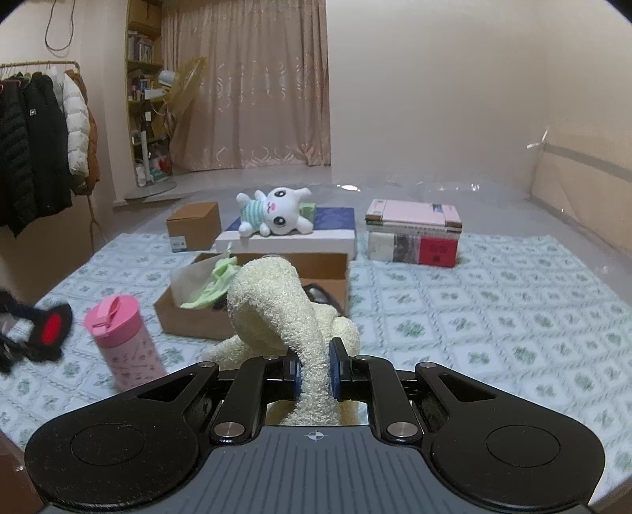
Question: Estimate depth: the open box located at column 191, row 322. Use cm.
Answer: 46.7 cm

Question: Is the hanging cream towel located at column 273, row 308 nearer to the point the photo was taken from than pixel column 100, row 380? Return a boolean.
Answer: true

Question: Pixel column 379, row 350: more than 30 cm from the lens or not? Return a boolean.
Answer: true

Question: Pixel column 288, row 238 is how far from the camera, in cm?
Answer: 70.9 cm

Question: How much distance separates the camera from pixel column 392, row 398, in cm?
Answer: 6.9 cm

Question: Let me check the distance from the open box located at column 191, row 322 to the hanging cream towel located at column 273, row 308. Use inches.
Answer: 15.7 in

